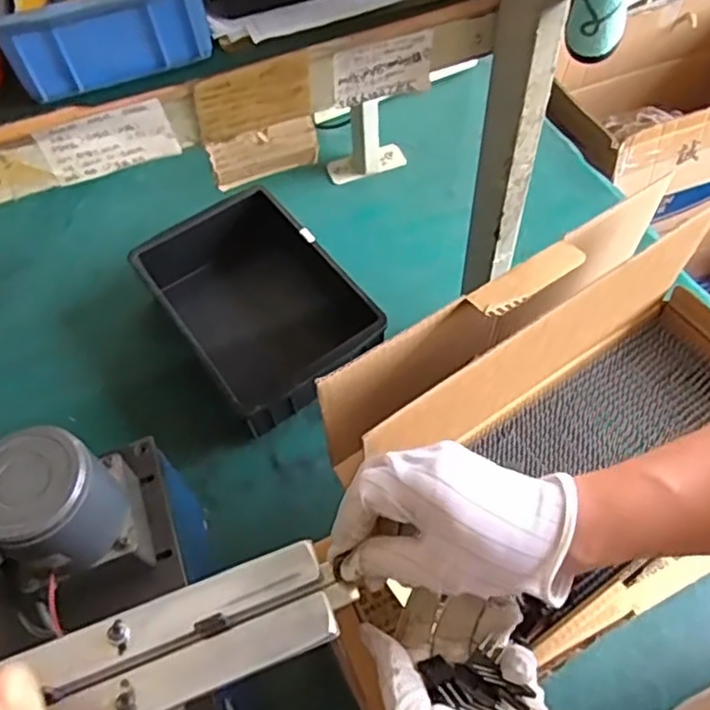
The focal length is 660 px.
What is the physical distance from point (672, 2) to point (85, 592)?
1628 millimetres

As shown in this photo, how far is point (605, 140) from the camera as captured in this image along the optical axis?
118.9 cm

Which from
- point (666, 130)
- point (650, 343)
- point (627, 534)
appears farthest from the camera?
point (666, 130)

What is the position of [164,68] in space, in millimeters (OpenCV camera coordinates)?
(-125, -189, 431)

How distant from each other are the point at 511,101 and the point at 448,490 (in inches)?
12.98

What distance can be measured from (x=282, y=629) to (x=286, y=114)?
34.8 centimetres

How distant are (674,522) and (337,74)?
366mm

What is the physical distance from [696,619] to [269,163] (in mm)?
603

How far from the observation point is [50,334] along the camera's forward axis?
0.913 meters

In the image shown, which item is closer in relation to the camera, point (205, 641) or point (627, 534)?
point (627, 534)

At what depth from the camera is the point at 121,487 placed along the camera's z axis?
51.2 cm

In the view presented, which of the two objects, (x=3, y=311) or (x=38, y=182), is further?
(x=3, y=311)

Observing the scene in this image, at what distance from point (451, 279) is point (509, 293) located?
1.540 feet

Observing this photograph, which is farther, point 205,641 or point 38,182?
point 38,182

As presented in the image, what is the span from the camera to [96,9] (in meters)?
0.381

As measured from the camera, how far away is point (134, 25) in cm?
40.1

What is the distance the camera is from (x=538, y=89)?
49.0 cm

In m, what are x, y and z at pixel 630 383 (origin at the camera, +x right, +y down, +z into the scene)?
(0.240, 0.024, 0.570)

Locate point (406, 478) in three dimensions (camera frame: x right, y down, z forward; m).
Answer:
(0.028, 0.065, 0.357)

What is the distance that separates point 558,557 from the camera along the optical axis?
0.346 metres

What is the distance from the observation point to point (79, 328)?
874mm

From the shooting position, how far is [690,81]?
65.72 inches

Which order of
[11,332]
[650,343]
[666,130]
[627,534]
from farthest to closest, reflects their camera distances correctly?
[666,130], [11,332], [650,343], [627,534]
